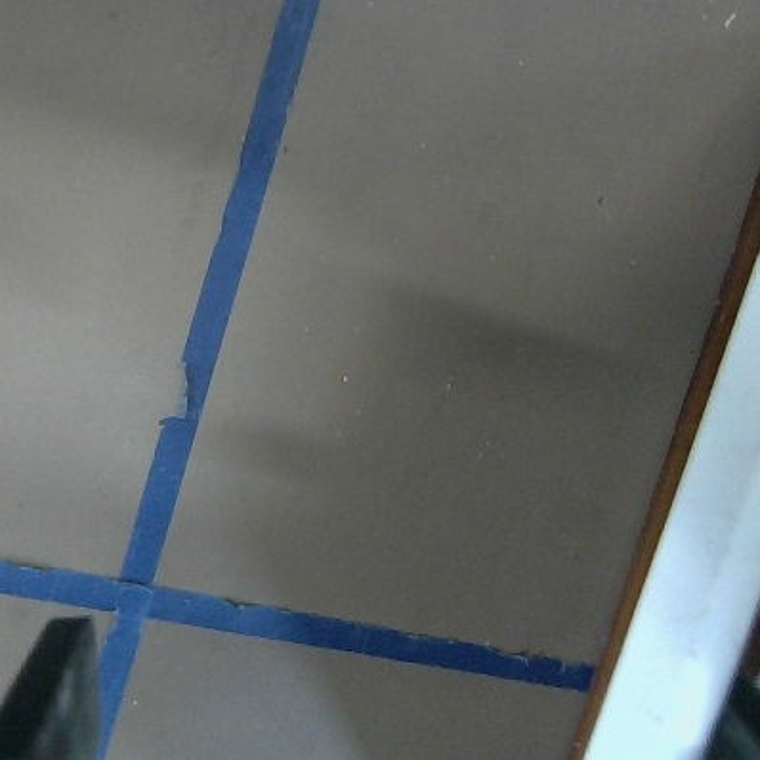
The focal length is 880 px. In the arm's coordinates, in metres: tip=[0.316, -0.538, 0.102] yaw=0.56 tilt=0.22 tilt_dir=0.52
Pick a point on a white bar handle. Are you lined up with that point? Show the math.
White bar handle: pixel (751, 480)
Going straight down, the gripper lands at: (259, 474)
Gap right in the image ≈ 0.063 m
Gap up in the image ≈ 0.029 m
Image right, in the arm's axes = (cos(yaw), sin(yaw)) = (cos(0.56), sin(0.56)) = (0.847, 0.531)
Image up, in the arm's axes = (-sin(yaw), cos(yaw)) = (-0.531, 0.847)
Move = gap right × image right + gap up × image up = 0.063 × (0.847, 0.531) + 0.029 × (-0.531, 0.847) = (0.038, 0.058) m
Goal = tip + move = (0.316, -0.538) + (0.038, 0.058) = (0.354, -0.480) m
Distance to move = √(0.038² + 0.058²) = 0.069 m
Lined up (within 0.02 m)? 0.069 ≥ 0.02, so no
